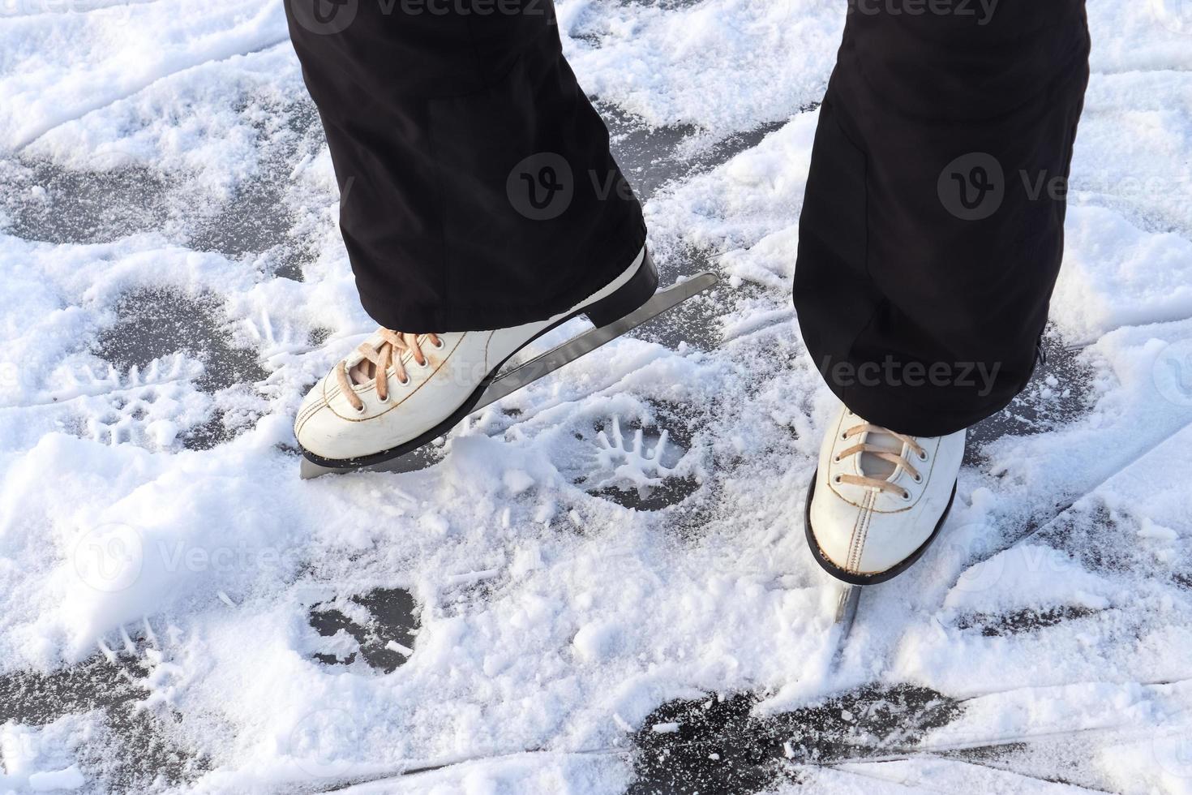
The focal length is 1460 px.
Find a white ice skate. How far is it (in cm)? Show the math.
Location: (452, 375)
Opposite edges: (298, 439), (709, 274)
Span in pixels = sqrt((709 - 298)^2 + (439 - 274)^2) = 443 px
Actual span ≈ 26.7 cm
Distance = focal length * actual span / span in pixels = 1460 * 26.7 / 443 = 88.0 cm
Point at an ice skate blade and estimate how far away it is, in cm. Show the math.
Location: (535, 372)
Opposite edges: (303, 479), (714, 276)
Span in pixels = sqrt((714 - 303)^2 + (479 - 276)^2) = 458 px
Actual span ≈ 29.5 cm
Distance = focal length * actual span / span in pixels = 1460 * 29.5 / 458 = 94.0 cm
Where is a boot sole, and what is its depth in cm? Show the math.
Location: (593, 314)
Opposite edges: (332, 467), (657, 274)
Span in pixels = sqrt((657 - 332)^2 + (467 - 274)^2) = 378 px
Actual span ≈ 23.0 cm
Distance = focal length * actual span / span in pixels = 1460 * 23.0 / 378 = 88.8 cm
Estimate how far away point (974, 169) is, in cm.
71.5
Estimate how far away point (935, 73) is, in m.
0.691
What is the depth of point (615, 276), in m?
0.864
